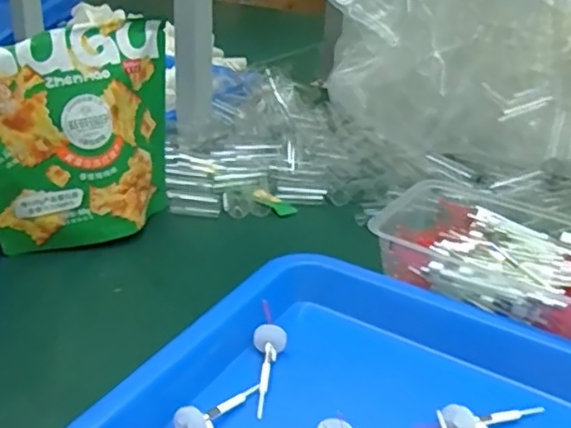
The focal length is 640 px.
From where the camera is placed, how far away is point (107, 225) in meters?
0.530

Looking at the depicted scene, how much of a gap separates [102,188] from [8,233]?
0.276 feet

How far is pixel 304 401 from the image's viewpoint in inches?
15.81

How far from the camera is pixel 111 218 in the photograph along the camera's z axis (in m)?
0.529

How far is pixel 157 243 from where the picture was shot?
21.62 inches

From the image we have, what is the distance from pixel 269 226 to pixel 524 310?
0.237 metres

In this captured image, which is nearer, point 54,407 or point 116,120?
point 54,407

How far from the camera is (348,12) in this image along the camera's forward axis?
0.650 meters

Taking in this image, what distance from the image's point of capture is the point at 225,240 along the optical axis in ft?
1.859

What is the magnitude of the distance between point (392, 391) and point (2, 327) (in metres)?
0.276

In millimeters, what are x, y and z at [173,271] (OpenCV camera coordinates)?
(-92, 47, 516)

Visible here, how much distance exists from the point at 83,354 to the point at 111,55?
0.243 m

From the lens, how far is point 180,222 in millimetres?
587

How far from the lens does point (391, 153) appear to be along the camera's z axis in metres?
0.646

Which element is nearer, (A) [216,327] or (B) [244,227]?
(A) [216,327]

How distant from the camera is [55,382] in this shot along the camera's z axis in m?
0.389

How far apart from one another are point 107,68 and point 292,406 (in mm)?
302

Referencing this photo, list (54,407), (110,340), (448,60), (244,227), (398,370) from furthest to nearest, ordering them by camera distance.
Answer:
(448,60) → (244,227) → (398,370) → (110,340) → (54,407)

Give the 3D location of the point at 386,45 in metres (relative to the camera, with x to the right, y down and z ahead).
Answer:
(0.104, -0.176, 0.686)

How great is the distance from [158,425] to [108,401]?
3.5 centimetres

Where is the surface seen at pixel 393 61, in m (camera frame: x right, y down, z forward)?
(0.113, -0.161, 0.696)

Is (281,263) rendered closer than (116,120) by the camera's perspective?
Yes

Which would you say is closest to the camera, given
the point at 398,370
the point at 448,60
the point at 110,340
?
the point at 110,340
